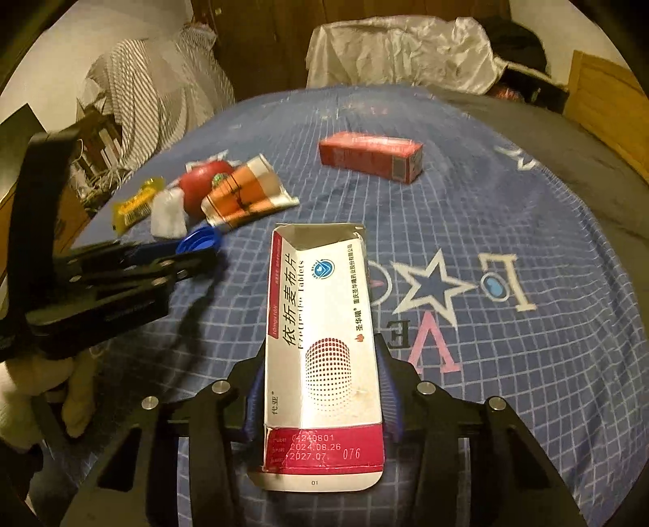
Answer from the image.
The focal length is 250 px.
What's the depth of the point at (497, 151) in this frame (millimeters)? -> Approx. 314mm
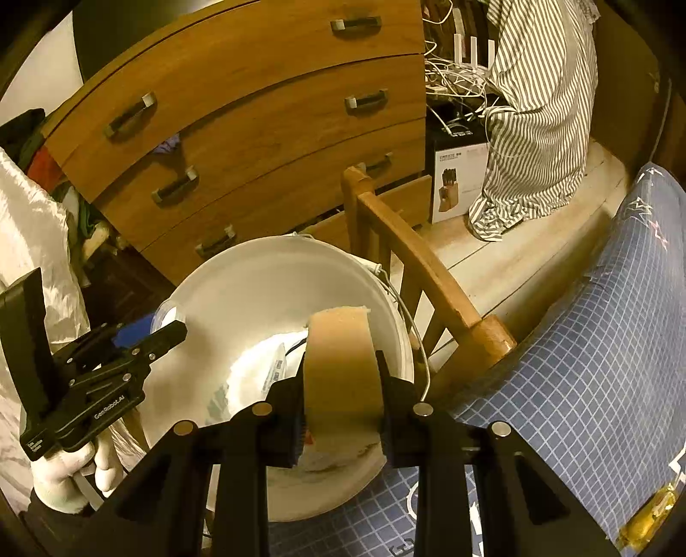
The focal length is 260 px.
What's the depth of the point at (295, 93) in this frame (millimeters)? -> Approx. 373mm
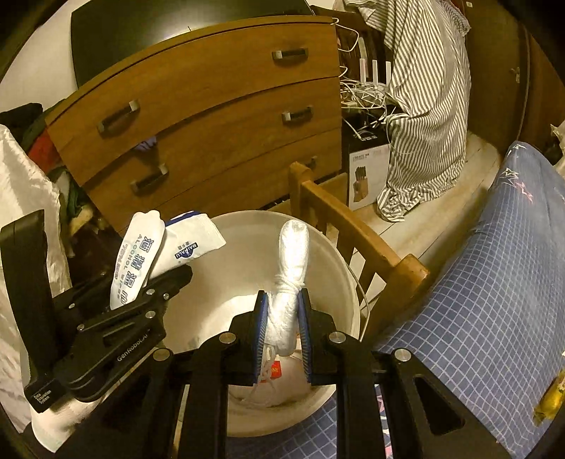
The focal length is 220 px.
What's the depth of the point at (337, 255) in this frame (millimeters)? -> Approx. 200mm
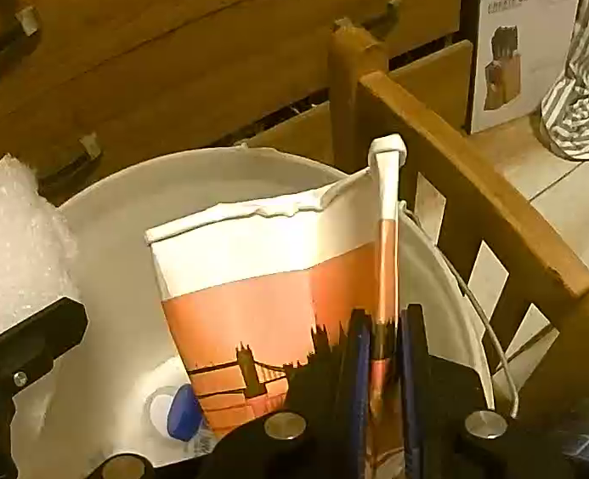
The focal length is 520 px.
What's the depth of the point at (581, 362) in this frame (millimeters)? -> Approx. 196mm
